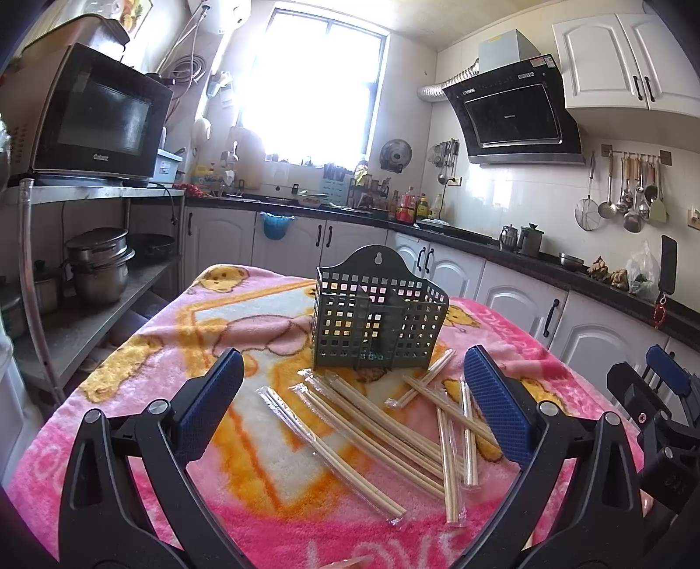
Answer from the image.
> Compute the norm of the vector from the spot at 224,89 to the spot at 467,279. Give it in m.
2.09
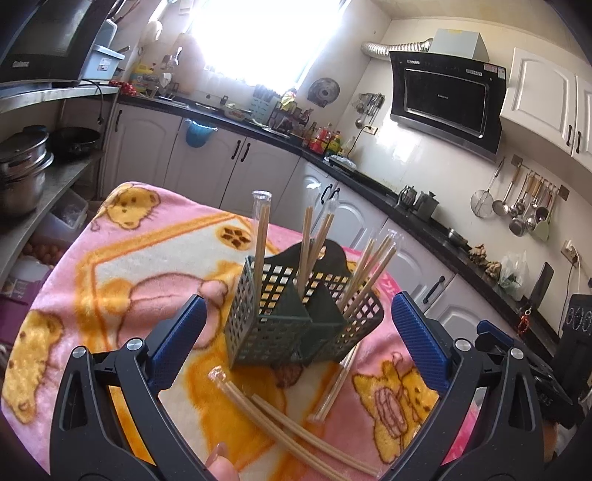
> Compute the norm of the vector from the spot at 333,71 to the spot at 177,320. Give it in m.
2.32
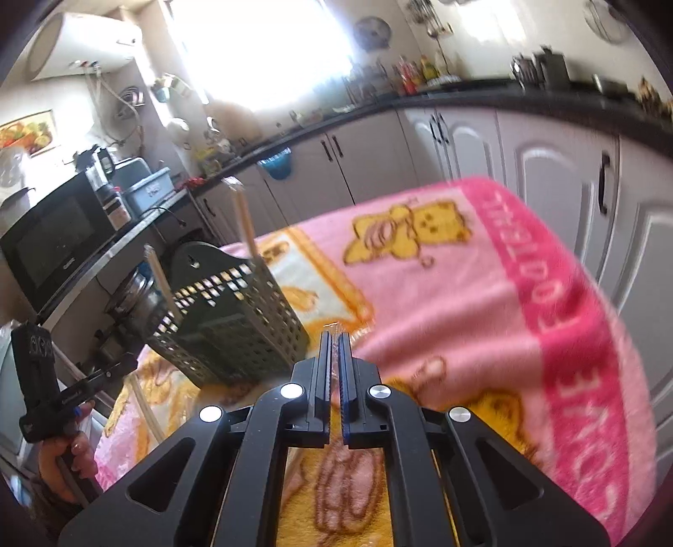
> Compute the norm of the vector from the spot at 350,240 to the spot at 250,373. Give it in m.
0.29
